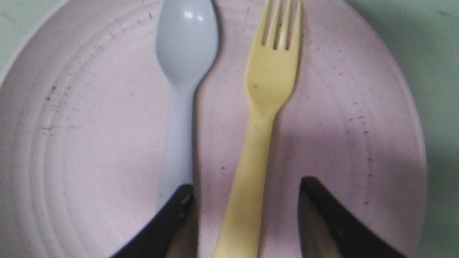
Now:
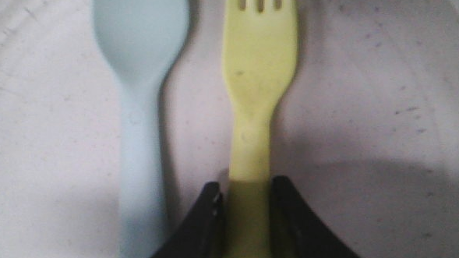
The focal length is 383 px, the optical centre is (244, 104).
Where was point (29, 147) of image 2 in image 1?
[102, 125]
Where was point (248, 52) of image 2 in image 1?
[254, 71]
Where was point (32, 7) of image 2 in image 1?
[115, 32]
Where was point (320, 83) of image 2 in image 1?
[301, 96]
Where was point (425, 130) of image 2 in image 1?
[368, 132]
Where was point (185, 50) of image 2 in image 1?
[213, 67]
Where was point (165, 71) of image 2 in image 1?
[199, 80]
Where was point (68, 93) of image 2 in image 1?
[132, 90]
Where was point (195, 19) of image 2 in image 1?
[221, 47]
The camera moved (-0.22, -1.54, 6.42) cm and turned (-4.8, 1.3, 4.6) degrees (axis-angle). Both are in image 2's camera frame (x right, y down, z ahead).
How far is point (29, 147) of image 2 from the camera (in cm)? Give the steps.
In image 1: (102, 125)
Lens distortion: small
With the camera's turn undone = (102, 125) rotated by (4.8, -1.3, -4.6) degrees = (93, 105)
Shift in x = 93 − 29 = 64 px
Pixels from centre = 93 − 244 = -151 px
Depth = (focal length × move right − pixels from centre × move ahead) / shift = (383 × (-0.22) − (-151) × 6.42) / 64 = (-84.26 − (-969.42)) / 64 = 885.16 / 64 = 13.8 cm
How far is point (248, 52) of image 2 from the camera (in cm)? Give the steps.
In image 1: (254, 71)
Lens distortion: small
With the camera's turn undone = (254, 71) rotated by (4.8, -1.3, -4.6) degrees = (241, 38)
Shift in y = 38 − 52 = -14 px
Pixels from centre = 38 − 104 = -66 px
Depth = (focal length × move down − pixels from centre × move ahead) / shift = (383 × (-1.54) − (-66) × 6.42) / (-14) = (-589.82 − (-423.72)) / (-14) = -166.1 / (-14) = 11.9 cm
